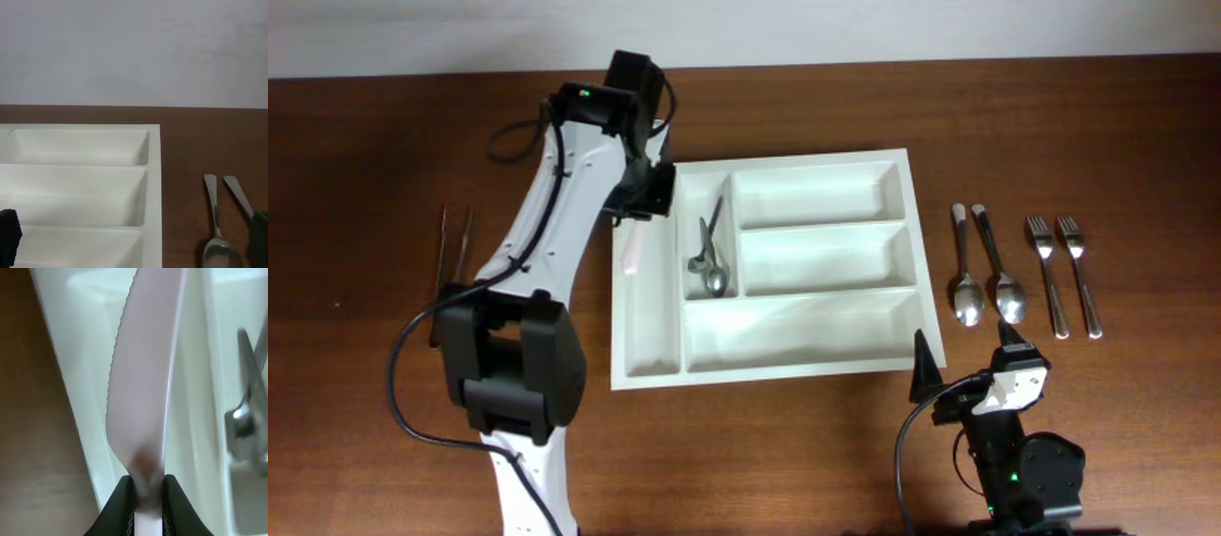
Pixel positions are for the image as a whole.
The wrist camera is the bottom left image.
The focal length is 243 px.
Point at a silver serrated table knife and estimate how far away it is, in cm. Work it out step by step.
Pixel: (138, 380)
Edge pixels: (108, 396), (167, 402)
Size in the image = √((167 - 108)² + (402 - 396)²) = 59 px
Physical size ≈ 2.0 cm
Distance = focal length × physical size / size in the image = 243 × 2.0 / 59 = 8.2 cm
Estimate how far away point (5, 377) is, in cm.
20.2
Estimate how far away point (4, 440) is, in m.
0.22
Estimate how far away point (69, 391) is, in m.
0.15
